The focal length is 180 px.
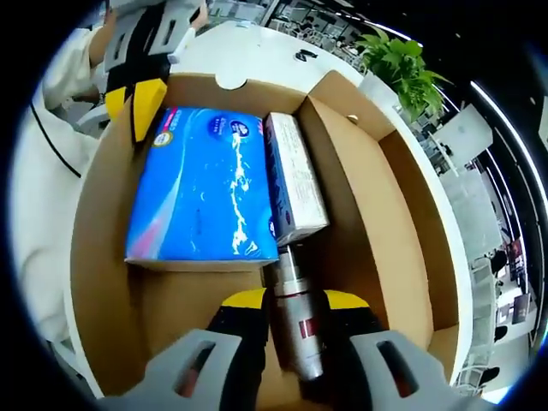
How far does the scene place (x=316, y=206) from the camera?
12.5 centimetres

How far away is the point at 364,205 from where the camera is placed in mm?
112

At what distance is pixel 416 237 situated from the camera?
0.586 ft

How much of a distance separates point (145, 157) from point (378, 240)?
17.0 centimetres

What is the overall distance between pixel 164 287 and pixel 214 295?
43mm

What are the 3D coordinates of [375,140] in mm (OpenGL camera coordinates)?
(132, 103, -237)

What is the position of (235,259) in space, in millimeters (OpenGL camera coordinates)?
(-30, -28, -96)

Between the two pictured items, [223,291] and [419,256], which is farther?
[419,256]

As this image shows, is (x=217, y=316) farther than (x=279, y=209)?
No

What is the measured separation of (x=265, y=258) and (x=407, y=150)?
0.240 meters

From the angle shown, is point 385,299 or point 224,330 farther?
point 385,299

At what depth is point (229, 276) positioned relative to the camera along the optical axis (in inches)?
5.44

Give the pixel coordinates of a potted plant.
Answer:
[396,64]

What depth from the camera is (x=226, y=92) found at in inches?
5.07

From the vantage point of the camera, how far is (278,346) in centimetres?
11.9

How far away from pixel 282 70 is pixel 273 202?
0.448 meters

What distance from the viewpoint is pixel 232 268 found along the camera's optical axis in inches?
4.67

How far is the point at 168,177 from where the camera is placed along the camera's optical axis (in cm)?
9.4

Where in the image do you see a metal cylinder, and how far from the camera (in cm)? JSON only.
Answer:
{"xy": [295, 318], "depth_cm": 11.7}
